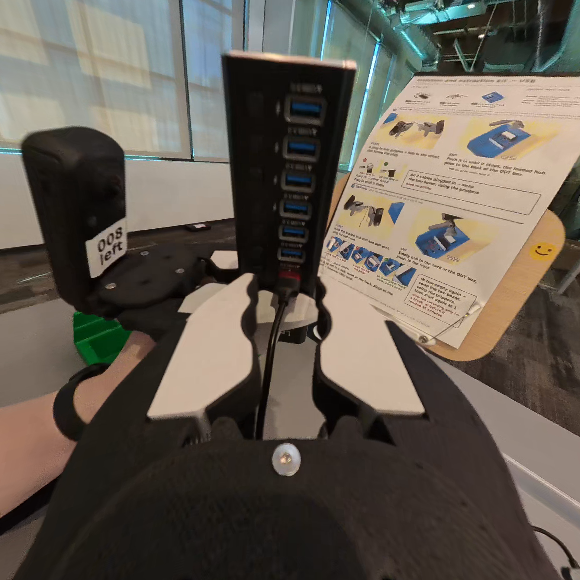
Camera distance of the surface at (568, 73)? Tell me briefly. The surface at (568, 73) sits about 0.355 metres away.
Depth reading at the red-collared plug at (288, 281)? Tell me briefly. It's roughly 0.147 metres from the lens.
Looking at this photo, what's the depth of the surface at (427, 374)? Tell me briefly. Somewhere near 0.073 metres.
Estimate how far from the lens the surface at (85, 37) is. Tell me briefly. 1.844 metres from the camera.
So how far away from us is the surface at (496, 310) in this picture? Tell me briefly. About 0.337 metres from the camera.
